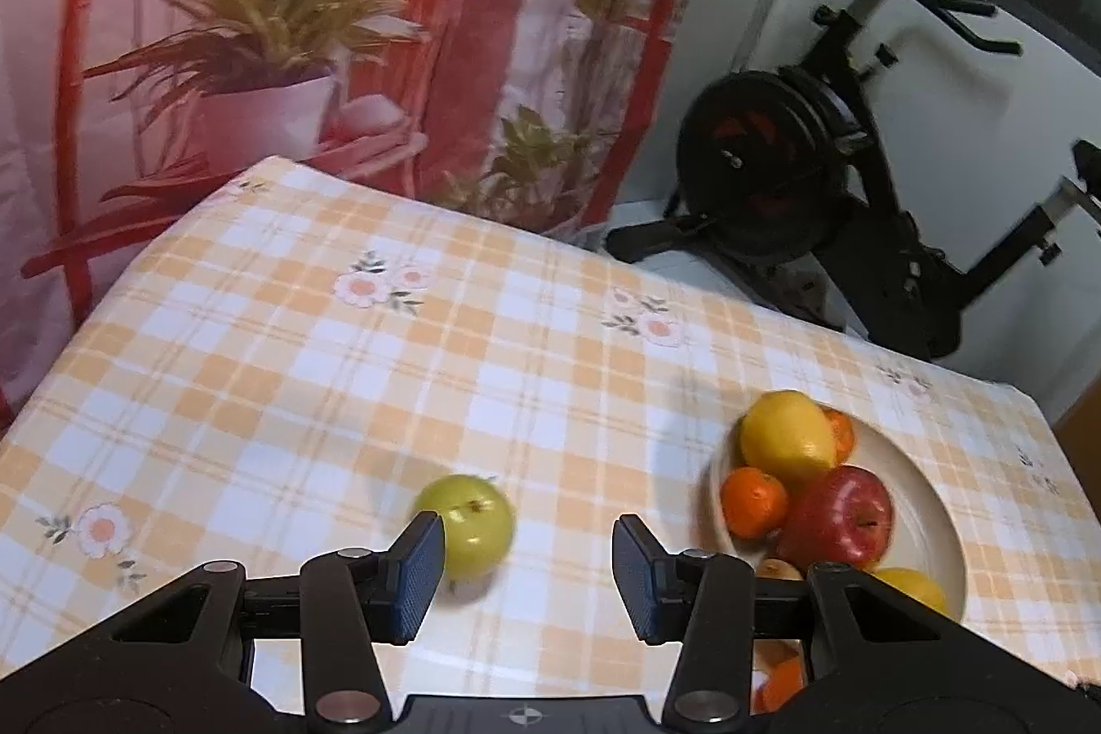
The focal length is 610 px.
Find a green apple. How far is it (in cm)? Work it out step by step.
Pixel: (474, 513)
Edge pixels: (446, 476), (491, 569)
Apparent size = sqrt((491 - 446)**2 + (569 - 476)**2) = 103 px
Real size ~ 4.5 cm
Depth = focal length * real size / apparent size = 610 * 4.5 / 103 = 26.7 cm
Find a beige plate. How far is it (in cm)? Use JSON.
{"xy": [923, 542], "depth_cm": 33.9}
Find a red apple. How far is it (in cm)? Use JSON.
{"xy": [841, 520], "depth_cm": 27.1}
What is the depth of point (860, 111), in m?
1.076
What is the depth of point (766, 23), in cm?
138.7
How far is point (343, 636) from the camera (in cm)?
7.6
